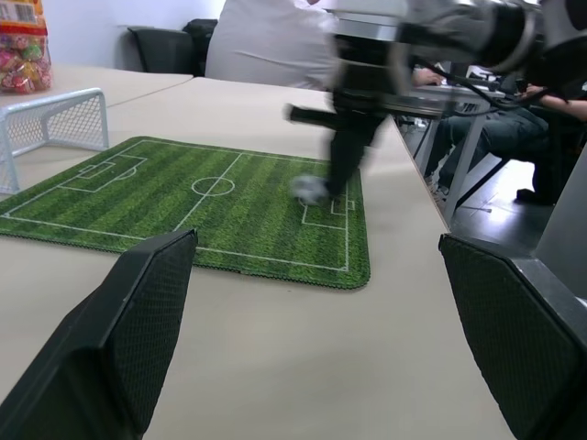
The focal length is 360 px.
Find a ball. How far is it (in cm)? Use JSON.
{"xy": [309, 189], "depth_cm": 28.1}
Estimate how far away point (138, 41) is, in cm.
105.5
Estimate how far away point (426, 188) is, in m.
0.327
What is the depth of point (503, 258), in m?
0.075
